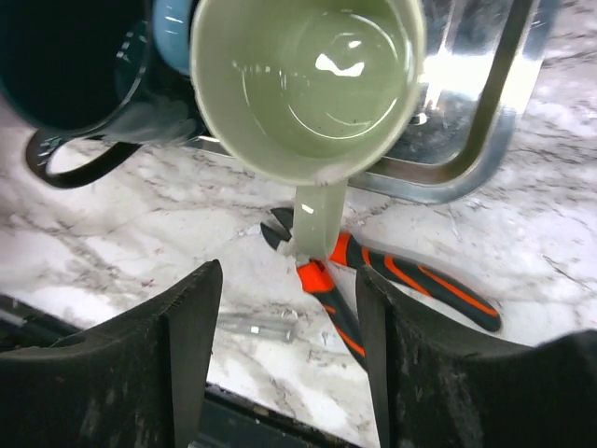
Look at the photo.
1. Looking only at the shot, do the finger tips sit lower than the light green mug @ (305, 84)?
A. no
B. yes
B.
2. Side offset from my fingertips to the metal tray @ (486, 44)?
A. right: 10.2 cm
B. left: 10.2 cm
A.
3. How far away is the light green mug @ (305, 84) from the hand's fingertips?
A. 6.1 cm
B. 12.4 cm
B.
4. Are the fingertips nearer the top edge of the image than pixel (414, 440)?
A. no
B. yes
B.
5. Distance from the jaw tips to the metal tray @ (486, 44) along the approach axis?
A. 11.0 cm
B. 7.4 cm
A.
